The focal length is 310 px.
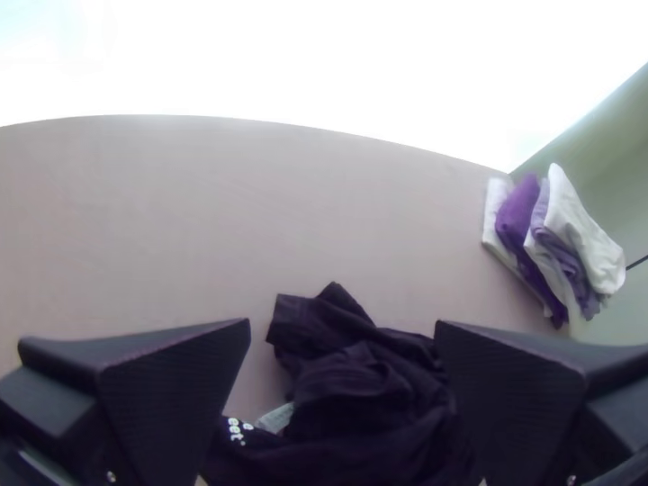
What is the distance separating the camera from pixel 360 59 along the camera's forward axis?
49.4 cm

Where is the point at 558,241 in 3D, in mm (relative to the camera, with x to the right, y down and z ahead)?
(408, -4, 430)

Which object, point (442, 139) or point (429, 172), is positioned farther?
point (442, 139)

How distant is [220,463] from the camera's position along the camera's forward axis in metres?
0.193

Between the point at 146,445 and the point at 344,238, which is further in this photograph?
the point at 344,238

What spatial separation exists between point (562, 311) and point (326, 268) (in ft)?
1.697

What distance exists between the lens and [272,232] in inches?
13.25

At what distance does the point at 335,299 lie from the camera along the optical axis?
287 millimetres

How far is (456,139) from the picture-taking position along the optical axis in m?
0.774

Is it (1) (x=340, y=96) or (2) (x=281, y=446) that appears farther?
(1) (x=340, y=96)

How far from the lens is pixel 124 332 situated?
0.222 meters

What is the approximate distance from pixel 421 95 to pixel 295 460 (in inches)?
26.85

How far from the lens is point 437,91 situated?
1.966ft

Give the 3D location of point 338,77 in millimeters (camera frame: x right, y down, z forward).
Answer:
(24, -307, 519)

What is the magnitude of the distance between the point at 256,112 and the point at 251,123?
0.506ft

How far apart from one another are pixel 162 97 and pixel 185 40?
112 millimetres

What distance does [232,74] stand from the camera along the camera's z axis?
1.474 feet

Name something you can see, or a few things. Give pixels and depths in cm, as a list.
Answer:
- shirt (373,396): 21.5 cm
